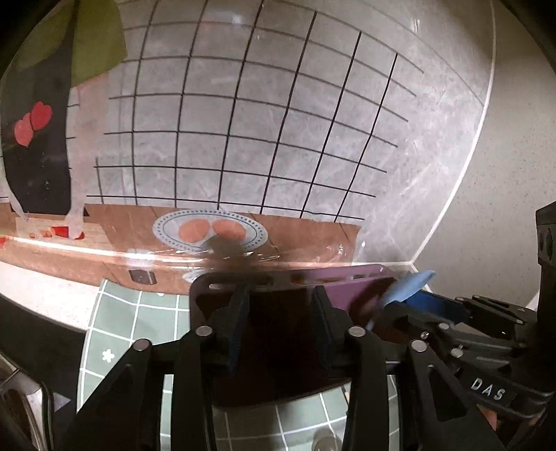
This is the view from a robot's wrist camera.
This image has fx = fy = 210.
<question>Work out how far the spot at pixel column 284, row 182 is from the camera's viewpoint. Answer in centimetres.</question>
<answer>approximately 18.6 centimetres</answer>
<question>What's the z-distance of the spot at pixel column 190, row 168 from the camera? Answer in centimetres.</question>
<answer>approximately 16.1 centimetres</answer>
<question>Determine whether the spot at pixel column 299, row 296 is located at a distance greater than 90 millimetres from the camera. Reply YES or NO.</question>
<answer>YES</answer>
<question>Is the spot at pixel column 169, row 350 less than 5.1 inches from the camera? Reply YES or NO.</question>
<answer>YES</answer>
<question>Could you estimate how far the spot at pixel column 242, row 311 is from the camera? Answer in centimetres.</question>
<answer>approximately 9.9 centimetres</answer>
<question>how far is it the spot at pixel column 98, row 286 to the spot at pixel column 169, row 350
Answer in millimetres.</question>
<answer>approximately 223 millimetres</answer>
